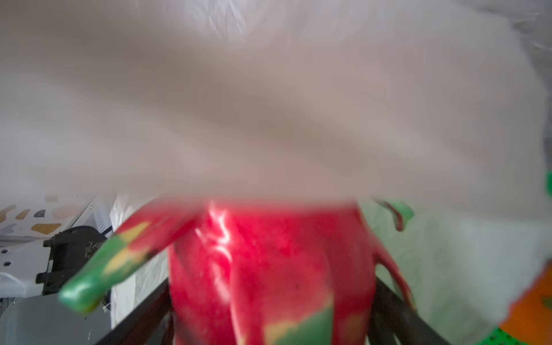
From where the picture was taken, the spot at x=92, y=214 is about 54.6 centimetres away.
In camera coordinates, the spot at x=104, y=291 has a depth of 6.1 centimetres.
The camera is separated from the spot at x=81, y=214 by 57.4 centimetres.
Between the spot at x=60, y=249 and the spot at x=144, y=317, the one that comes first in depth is the spot at x=144, y=317.
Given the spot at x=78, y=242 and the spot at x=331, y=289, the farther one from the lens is the spot at x=78, y=242.
